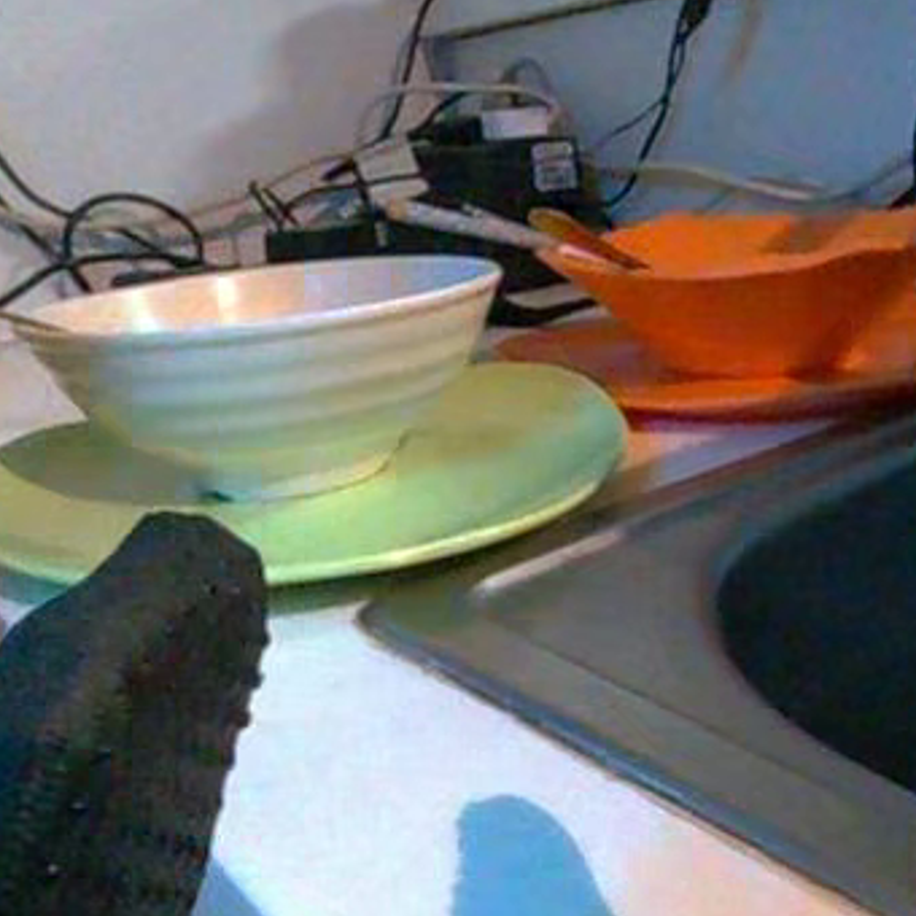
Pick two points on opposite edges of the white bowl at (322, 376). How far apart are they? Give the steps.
True size ≈ 11.7 cm
Edge pixels: (79, 403), (467, 360)
Apparent size = √((467 - 79)² + (403 - 360)²) = 390 px
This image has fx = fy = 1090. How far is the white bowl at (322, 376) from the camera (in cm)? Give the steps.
Depth = focal length · true size / apparent size = 1090 · 11.7 / 390 = 32.7 cm
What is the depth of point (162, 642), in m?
0.077
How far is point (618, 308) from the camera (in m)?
0.451
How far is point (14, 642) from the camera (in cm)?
7.4
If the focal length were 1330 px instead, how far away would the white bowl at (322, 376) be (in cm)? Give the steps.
Depth = focal length · true size / apparent size = 1330 · 11.7 / 390 = 39.9 cm
